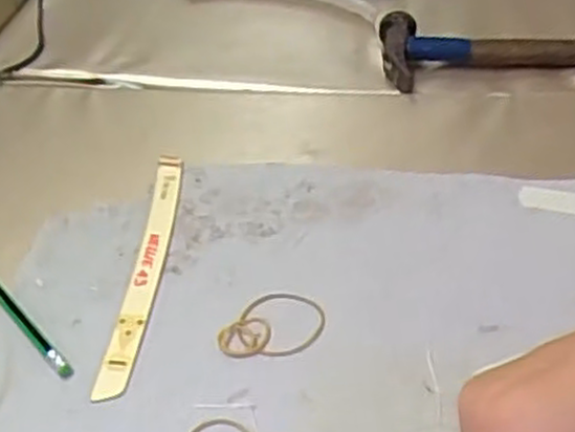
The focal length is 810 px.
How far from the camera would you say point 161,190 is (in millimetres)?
544

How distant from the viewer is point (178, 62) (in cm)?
67.4

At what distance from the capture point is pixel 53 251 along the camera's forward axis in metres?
0.502

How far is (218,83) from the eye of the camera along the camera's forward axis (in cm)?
65.2

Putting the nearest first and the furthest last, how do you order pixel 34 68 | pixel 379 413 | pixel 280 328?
pixel 379 413
pixel 280 328
pixel 34 68

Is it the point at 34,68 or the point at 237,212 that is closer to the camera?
the point at 237,212

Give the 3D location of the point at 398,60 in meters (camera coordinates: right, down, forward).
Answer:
(0.083, -0.117, 0.617)

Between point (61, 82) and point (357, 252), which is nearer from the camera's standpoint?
point (357, 252)

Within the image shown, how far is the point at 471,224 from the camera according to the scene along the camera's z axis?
50.5 cm

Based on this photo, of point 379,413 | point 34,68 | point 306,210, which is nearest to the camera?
point 379,413

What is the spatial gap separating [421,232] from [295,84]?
199mm

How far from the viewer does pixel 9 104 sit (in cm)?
65.2

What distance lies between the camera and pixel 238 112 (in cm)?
62.4

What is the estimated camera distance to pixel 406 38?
64.8cm

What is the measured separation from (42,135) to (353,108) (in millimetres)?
240

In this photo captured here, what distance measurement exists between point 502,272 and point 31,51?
432mm

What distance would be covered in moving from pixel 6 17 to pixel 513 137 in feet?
1.527

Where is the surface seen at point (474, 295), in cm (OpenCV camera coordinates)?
(10.5, 4.4, 45.9)

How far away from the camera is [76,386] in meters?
0.427

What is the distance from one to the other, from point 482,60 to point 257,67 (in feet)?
0.585

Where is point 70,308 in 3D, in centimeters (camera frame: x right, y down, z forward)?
(-12.8, 5.5, 46.8)

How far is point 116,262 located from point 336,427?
7.03 inches

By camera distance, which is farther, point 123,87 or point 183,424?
point 123,87
